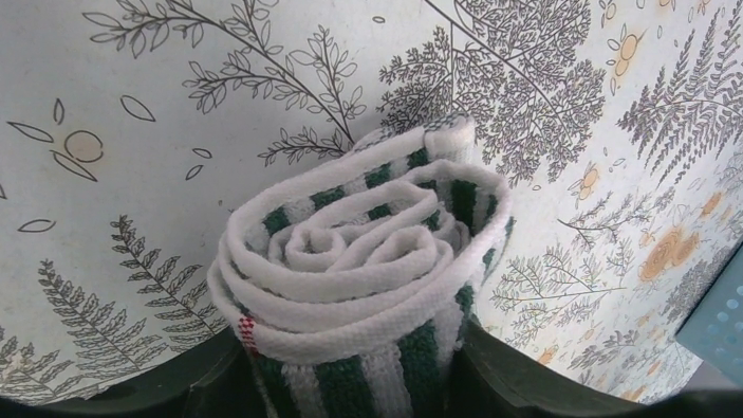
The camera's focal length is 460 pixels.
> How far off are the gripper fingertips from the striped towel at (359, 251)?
4.7 cm
